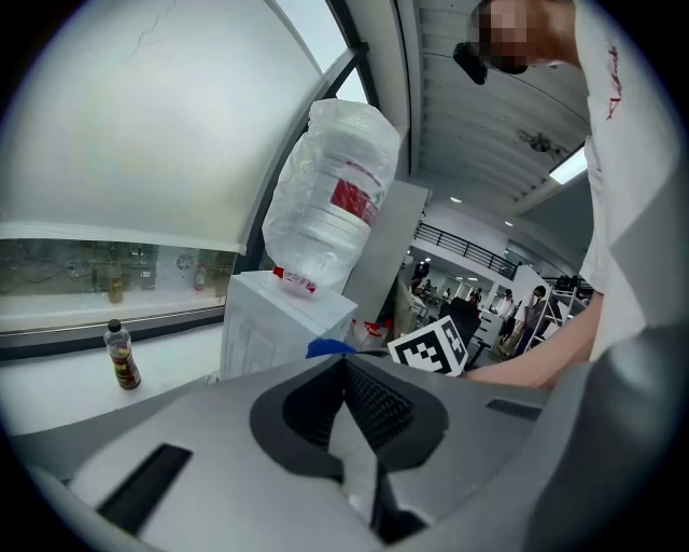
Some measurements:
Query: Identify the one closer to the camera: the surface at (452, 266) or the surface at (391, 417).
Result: the surface at (391, 417)
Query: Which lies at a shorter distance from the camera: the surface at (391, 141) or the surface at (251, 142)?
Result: the surface at (391, 141)
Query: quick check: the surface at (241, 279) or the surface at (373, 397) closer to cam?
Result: the surface at (373, 397)
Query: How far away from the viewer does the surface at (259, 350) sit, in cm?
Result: 33.4 cm
